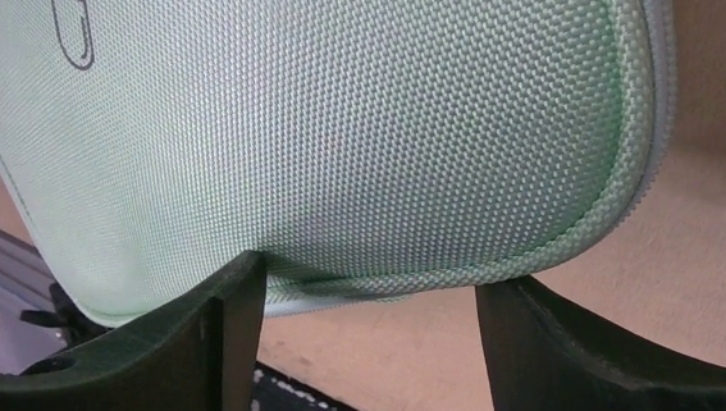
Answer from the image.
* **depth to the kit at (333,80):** 0.121 metres
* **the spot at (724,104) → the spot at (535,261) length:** 0.093 metres
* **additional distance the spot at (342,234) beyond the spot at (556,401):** 0.054 metres
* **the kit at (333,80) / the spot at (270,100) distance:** 0.019 metres
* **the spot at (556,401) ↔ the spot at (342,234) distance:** 0.067 metres
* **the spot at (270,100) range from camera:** 0.131 metres
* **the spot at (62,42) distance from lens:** 0.167 metres
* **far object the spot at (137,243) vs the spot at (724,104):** the spot at (137,243)
